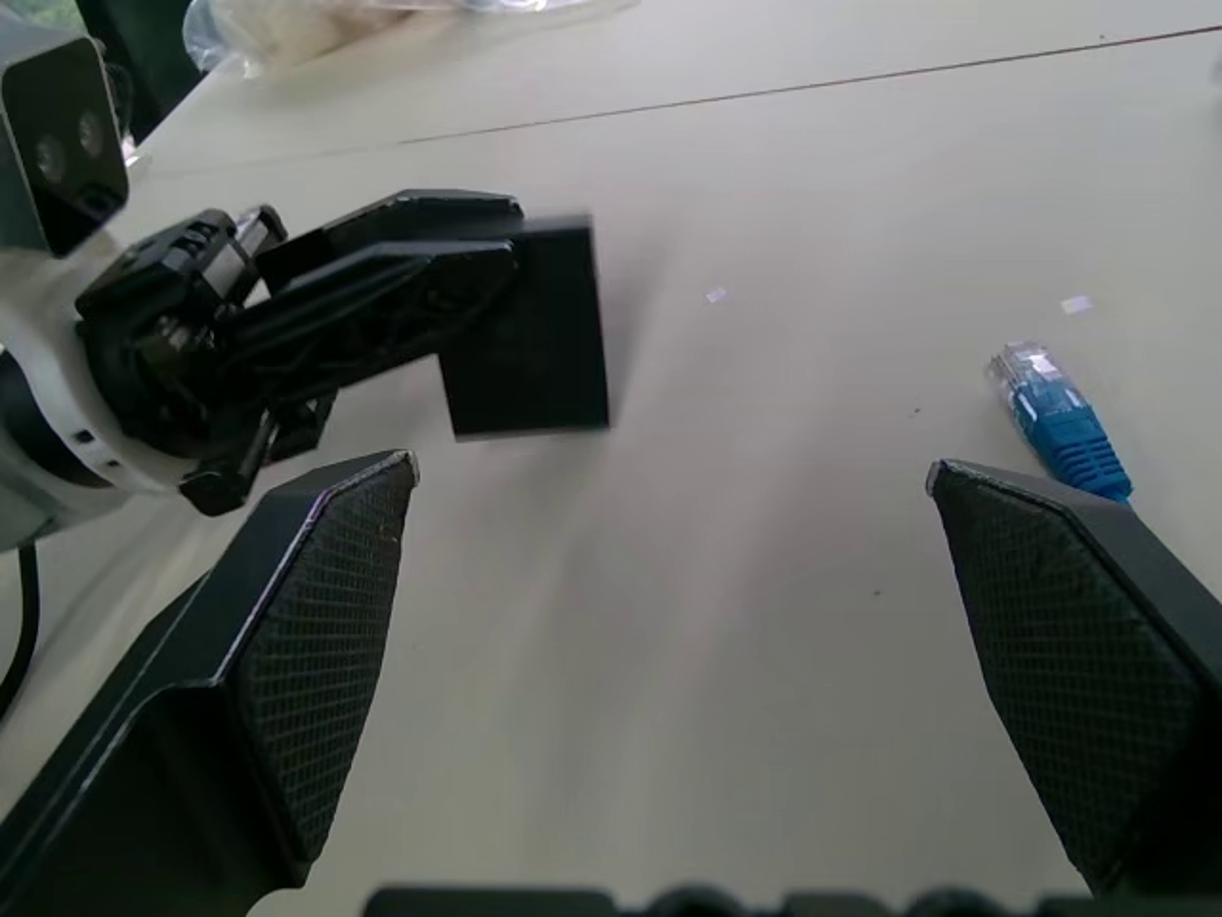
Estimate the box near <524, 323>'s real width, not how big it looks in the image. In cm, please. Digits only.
3.4
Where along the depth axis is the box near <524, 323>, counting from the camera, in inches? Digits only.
7.4
